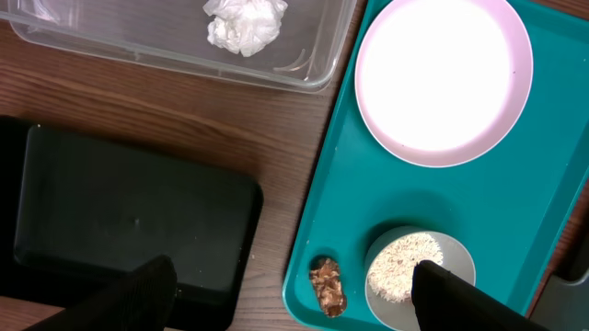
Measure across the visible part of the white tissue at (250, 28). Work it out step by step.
True span: about 7.0 cm
Edge pixels: (208, 28), (279, 28)
Span in the image = 279 - 208 = 71 px
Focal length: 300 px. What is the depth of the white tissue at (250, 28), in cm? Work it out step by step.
Distance = focal length * true span / span in the image = 300 * 7.0 / 71 = 29.6 cm
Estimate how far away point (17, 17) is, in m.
0.29
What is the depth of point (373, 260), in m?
0.33
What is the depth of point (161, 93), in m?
0.32
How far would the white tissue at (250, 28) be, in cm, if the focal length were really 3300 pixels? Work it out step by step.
Distance = focal length * true span / span in the image = 3300 * 7.0 / 71 = 325.4 cm
